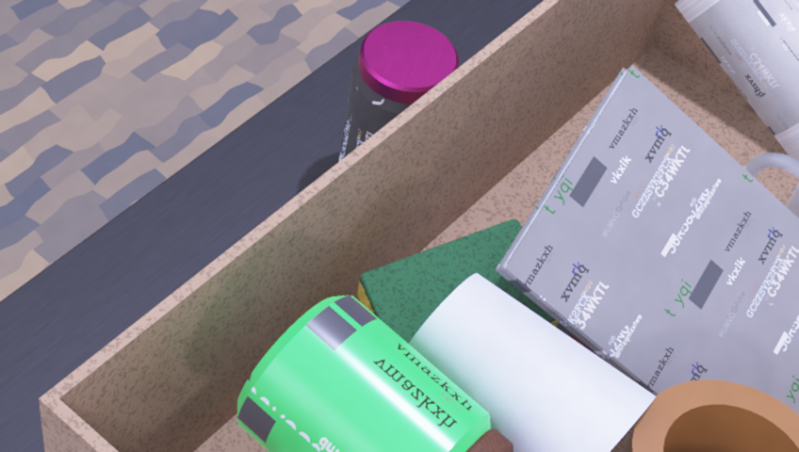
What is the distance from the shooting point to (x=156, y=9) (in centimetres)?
201.1

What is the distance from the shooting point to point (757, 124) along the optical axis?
105.0 cm

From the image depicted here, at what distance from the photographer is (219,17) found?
201.9 centimetres

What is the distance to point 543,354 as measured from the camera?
27.71 inches

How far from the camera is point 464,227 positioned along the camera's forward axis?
37.37 inches

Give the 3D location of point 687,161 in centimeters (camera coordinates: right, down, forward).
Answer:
(16.3, -3.7, 79.5)

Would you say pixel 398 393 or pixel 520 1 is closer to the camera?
pixel 398 393

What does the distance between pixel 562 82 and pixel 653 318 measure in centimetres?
23.5

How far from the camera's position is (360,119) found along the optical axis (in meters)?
0.894

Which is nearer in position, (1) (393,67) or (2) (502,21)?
(1) (393,67)

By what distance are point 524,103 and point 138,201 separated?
262mm

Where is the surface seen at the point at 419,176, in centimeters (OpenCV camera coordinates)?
(1.2, -3.0, 84.3)

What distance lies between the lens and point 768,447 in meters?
0.732

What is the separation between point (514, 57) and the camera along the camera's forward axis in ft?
2.794

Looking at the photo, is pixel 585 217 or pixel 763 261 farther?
pixel 763 261

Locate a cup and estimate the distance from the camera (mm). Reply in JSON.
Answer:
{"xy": [529, 373], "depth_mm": 698}

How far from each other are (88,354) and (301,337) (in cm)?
24.0

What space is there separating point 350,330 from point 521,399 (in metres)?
0.095
